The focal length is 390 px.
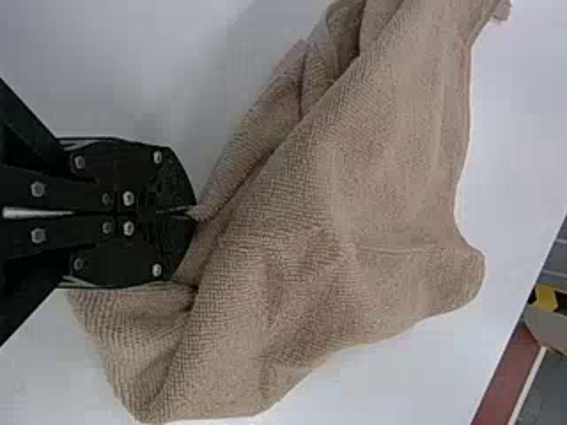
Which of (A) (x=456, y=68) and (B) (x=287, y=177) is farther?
(A) (x=456, y=68)

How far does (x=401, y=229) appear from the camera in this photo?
9.37 inches

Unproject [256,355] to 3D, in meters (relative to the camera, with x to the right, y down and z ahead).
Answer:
(-0.014, 0.075, 0.205)

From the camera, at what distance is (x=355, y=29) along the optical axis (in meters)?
0.235

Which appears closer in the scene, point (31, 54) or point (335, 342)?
point (31, 54)

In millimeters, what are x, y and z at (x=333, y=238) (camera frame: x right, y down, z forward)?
(25, 13, 188)

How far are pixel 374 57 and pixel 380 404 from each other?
28.1 centimetres

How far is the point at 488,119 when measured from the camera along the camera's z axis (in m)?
0.352

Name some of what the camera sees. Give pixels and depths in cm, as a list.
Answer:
- towel [342, 213]: 20.0 cm

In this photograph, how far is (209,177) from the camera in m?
0.215

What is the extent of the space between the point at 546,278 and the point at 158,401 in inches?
88.98

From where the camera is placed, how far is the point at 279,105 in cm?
22.2

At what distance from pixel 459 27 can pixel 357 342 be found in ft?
0.814

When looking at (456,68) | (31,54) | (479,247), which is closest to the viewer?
(31,54)

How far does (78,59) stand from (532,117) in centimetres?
42.8

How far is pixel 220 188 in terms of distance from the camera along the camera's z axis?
0.213 meters

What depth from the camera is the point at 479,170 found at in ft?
1.170

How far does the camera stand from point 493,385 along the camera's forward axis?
2.152m
